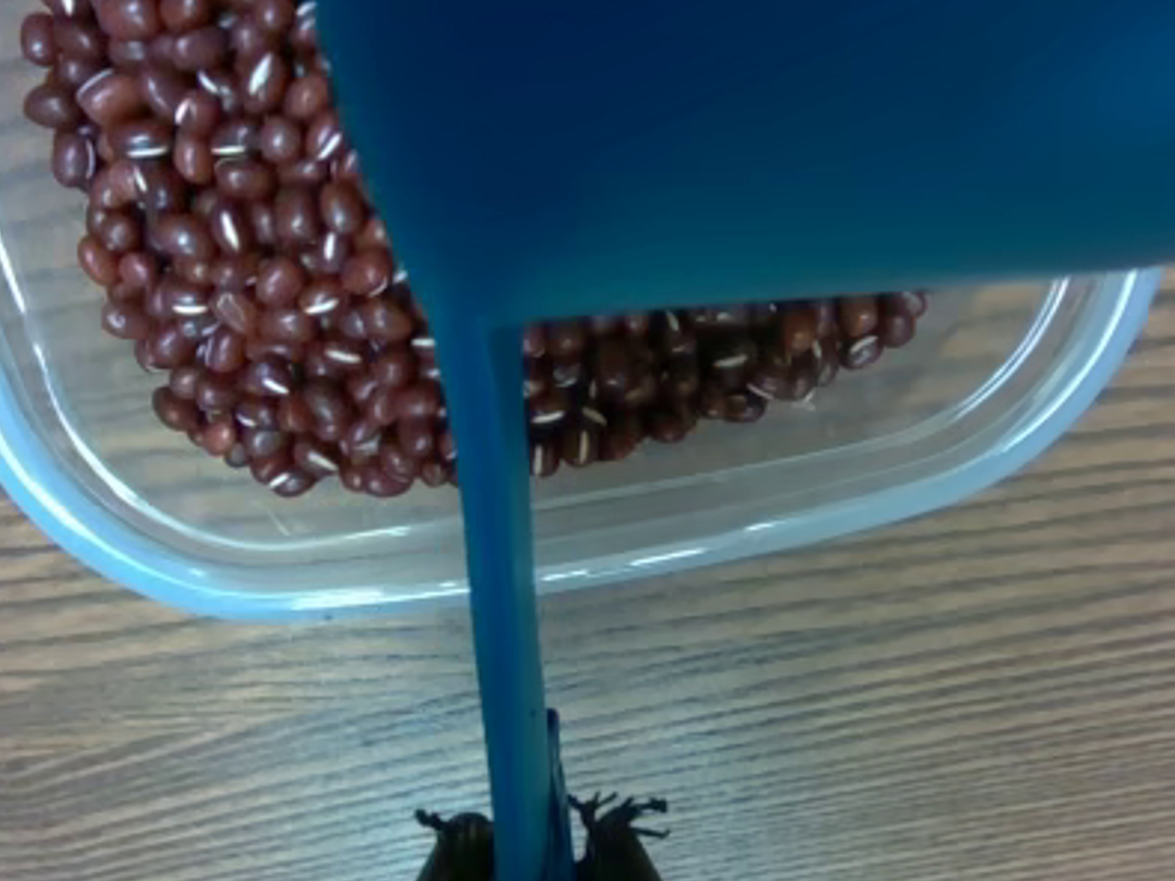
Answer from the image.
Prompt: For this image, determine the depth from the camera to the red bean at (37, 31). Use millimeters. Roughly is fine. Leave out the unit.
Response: 123

